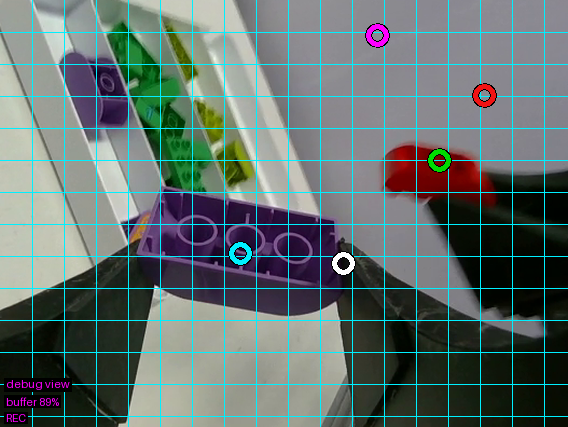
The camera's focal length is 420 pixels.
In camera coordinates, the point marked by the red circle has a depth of 67.6 centimeters.
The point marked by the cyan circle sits 12.9 centimeters from the camera.
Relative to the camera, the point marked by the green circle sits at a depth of 24.9 centimeters.
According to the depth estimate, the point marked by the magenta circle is 71.2 centimeters from the camera.
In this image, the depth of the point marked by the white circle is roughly 13.3 centimeters.
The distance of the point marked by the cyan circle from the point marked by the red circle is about 66.8 centimeters.
